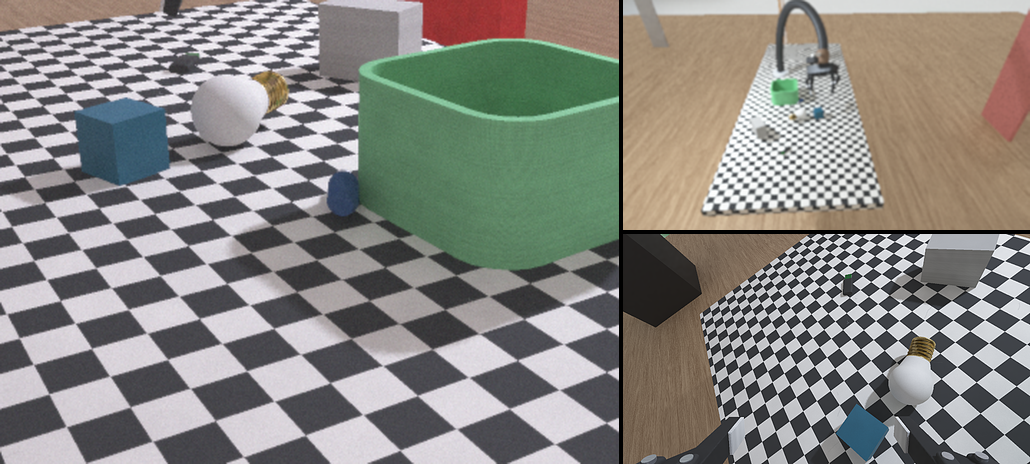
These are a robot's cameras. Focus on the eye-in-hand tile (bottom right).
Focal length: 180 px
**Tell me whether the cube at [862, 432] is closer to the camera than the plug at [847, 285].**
Yes.

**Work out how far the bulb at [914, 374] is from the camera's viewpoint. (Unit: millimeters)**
177 mm.

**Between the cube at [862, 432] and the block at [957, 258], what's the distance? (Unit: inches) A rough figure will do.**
9 in.

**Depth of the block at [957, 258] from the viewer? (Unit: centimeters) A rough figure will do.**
22 cm.

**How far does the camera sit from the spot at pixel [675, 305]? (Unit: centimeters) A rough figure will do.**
173 cm.

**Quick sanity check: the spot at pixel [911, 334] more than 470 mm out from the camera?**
No.

